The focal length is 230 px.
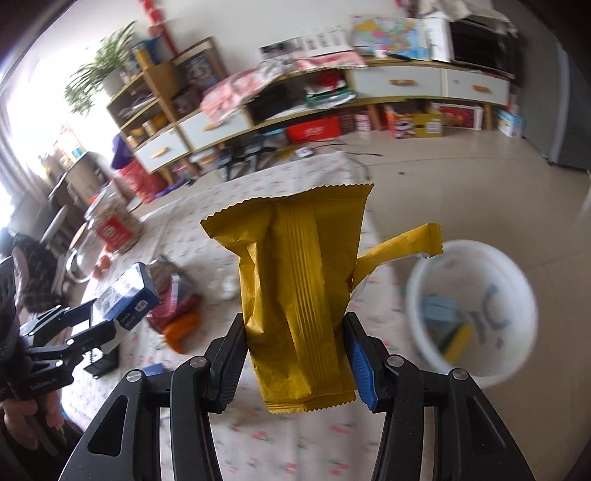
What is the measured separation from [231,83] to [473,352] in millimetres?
1359

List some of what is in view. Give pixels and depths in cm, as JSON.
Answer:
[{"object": "yellow wrapper", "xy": [299, 281], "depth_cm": 9.4}, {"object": "bin", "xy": [477, 259], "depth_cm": 24.6}]

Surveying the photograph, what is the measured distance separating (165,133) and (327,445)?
143.1cm

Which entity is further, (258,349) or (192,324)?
(192,324)

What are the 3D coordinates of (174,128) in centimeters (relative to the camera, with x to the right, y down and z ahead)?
(-67.4, -72.1, 96.6)

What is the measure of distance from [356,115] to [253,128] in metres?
0.56

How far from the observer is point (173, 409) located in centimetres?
4.9

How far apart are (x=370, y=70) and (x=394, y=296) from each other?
1.06 m

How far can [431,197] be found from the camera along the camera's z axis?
0.69 metres

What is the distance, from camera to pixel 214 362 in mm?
75

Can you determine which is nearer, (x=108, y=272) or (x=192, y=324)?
(x=192, y=324)

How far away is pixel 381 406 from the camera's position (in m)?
0.06

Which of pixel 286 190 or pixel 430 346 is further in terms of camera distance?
pixel 286 190

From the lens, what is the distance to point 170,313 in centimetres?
25.5

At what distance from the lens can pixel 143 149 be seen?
103.8 centimetres

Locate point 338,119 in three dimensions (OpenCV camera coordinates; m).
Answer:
(0.222, -0.748, 1.034)

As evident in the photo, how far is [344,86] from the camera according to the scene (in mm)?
848

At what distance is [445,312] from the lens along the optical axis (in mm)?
253
